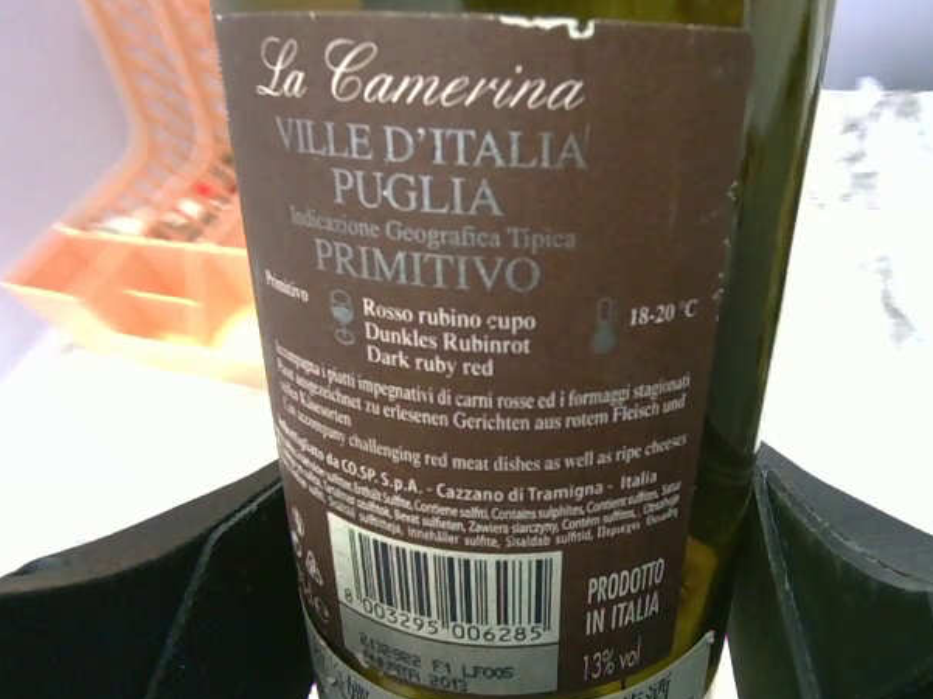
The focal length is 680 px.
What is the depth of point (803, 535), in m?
0.09
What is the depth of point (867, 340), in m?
0.44
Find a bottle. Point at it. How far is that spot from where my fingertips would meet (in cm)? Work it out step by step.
Where the fingertips would meet: at (530, 440), depth ≈ 14.9 cm
Bottle: at (522, 135), depth ≈ 5.4 cm
Forward = object depth − fingertip depth = 5.4 − 14.9 = -9.5 cm
Right of the fingertips ≈ 0.4 cm
Down from the fingertips ≈ -3.6 cm
Distance = √(forward² + right² + down²) = √((-9.5)² + 0.4² + (-3.6)²) = 10.2 cm
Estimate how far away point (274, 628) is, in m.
0.10
